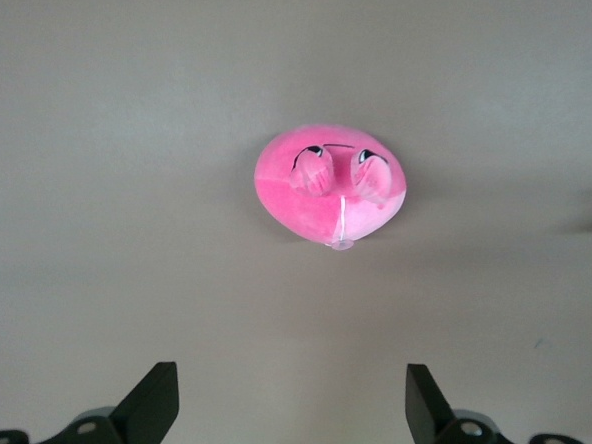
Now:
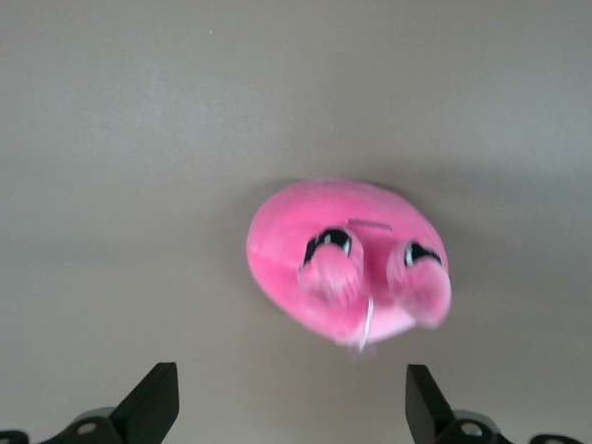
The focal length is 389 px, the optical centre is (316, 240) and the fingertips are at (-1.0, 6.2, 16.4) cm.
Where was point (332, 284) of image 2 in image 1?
[309, 176]
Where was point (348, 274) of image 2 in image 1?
[320, 168]
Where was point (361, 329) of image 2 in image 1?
[339, 223]
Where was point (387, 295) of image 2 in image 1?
[353, 193]
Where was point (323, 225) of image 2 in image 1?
[305, 147]
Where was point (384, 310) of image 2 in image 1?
[353, 206]
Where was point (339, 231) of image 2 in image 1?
[315, 146]
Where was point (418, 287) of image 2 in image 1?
[368, 174]
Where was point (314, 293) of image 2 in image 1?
[300, 189]
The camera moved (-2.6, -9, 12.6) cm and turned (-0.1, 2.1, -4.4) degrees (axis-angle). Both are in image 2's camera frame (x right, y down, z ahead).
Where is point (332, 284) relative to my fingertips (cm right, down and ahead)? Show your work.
In image 1: (309, 176)
Lens distortion: small
With the camera's turn undone = (309, 176) rotated by (0.1, -2.1, 4.4) degrees = (300, 174)
Shift in y = 174 - 284 = -110 px
Pixels from centre = 174 - 240 = -66 px
Depth = (focal length · move down - pixels from centre · move ahead) / shift = (389 · (-9) - (-66) · 12.6) / (-110) = (-3501 - (-831.6)) / (-110) = -2669.4 / (-110) = 24.3 cm
Right of the camera = (x - centre x) · depth / focal length = (332 - 316) · 24.3 / 389 = 1.0 cm
Down from the camera = (y - centre y) · depth / focal length = (284 - 240) · 24.3 / 389 = 2.7 cm
Offset = (right, down, depth) - fingertips = (1.0, 2.7, 24.3) - (-1.0, 6.2, 16.4) = (2.0, -3.5, 7.9) cm
Between the fingers? no
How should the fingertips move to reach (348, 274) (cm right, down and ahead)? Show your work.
In image 1: (320, 168)
Lens distortion: small
With the camera's turn undone = (320, 168) rotated by (0.1, -2.1, 4.4) degrees = (311, 167)
Shift in y = 167 - 274 = -107 px
Pixels from centre = 167 - 240 = -73 px
Depth = (focal length · move down - pixels from centre · move ahead) / shift = (389 · (-9) - (-73) · 12.6) / (-107) = (-3501 - (-919.8)) / (-107) = -2581.2 / (-107) = 24.1 cm
Right of the camera = (x - centre x) · depth / focal length = (348 - 316) · 24.1 / 389 = 2.0 cm
Down from the camera = (y - centre y) · depth / focal length = (274 - 240) · 24.1 / 389 = 2.1 cm
Offset = (right, down, depth) - fingertips = (2.0, 2.1, 24.1) - (-1.0, 6.2, 16.4) = (3.0, -4.1, 7.7) cm
Between the fingers? no
